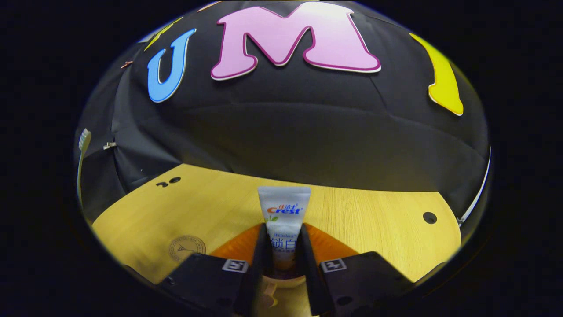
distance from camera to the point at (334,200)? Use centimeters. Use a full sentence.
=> The point at (334,200) lies at roughly 32.8 cm from the camera.
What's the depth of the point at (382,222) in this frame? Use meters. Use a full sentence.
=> The point at (382,222) has a depth from the camera of 0.226 m.
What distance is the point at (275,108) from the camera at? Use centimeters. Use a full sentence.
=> The camera sees the point at (275,108) at a depth of 28.6 cm.
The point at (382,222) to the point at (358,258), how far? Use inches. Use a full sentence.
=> The actual distance between the point at (382,222) and the point at (358,258) is close to 10.0 in.
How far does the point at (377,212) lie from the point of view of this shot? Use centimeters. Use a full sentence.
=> In this image, the depth of the point at (377,212) is roughly 26.0 cm.
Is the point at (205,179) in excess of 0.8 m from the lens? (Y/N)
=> N
